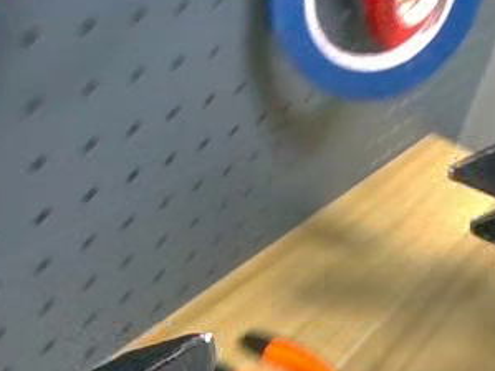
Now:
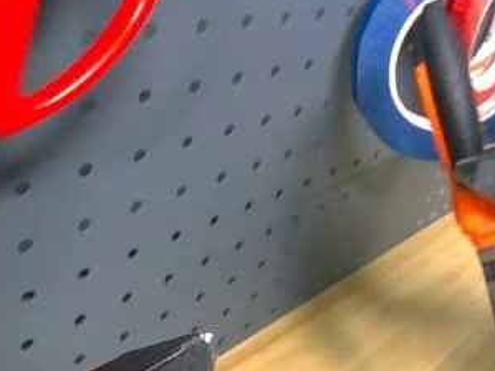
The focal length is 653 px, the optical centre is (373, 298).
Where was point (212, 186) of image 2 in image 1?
[125, 138]
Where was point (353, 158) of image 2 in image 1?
[284, 101]
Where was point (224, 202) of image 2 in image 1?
[142, 156]
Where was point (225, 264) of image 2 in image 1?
[153, 224]
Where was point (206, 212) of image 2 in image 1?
[122, 168]
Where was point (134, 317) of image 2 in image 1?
[55, 287]
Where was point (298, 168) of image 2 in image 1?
[223, 114]
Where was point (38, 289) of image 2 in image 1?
out of view
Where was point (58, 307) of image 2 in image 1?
out of view
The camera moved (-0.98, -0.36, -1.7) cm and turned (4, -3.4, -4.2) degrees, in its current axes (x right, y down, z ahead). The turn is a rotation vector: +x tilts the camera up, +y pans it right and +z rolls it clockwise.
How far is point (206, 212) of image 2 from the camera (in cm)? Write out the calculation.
Same point in image 1: (122, 168)
Lens distortion: small
With the camera's turn undone = (122, 168) rotated by (-4, 3.4, 4.2) degrees = (176, 201)
Shift in x = 176 - 206 = -30 px
Pixels from centre = 176 - 373 = -197 px
Depth = (focal length × move right - pixels from centre × move ahead) / shift = (653 × (-0.98) - (-197) × (-1.7)) / (-30) = (-639.94 - 334.9) / (-30) = -974.84 / (-30) = 32.5 cm
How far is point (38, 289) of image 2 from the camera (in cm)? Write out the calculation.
Same point in image 1: out of view, so can't triangulate
Depth by eye ≈ 25.9 cm
